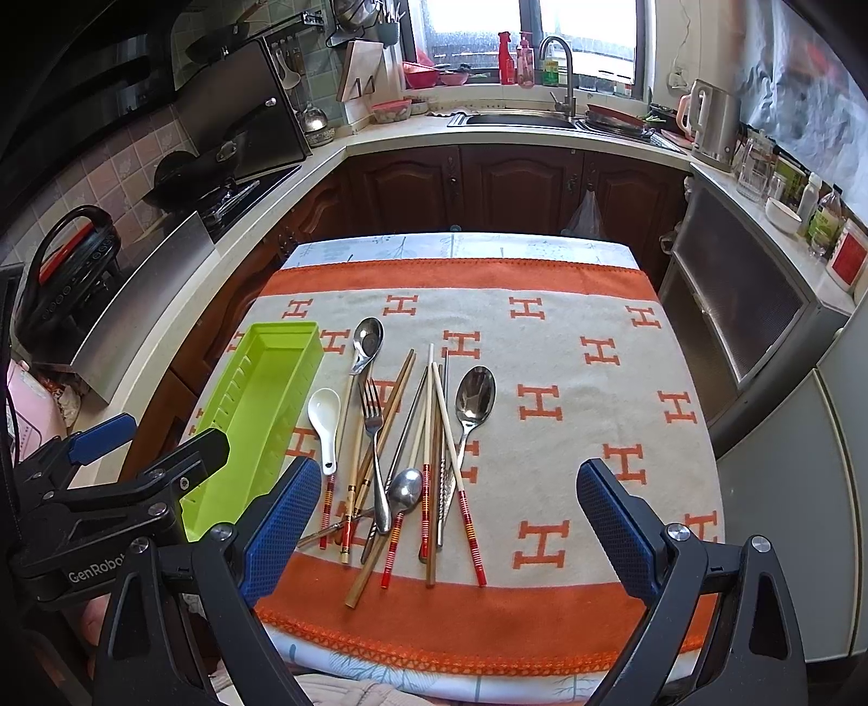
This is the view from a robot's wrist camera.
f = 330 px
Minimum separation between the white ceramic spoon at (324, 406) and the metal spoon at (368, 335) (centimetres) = 3.4
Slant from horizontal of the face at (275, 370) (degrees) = 1
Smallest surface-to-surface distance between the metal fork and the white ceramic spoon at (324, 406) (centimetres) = 2.4
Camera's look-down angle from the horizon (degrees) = 49
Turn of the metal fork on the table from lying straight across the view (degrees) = 78
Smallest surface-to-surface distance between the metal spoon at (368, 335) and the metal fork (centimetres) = 2.3
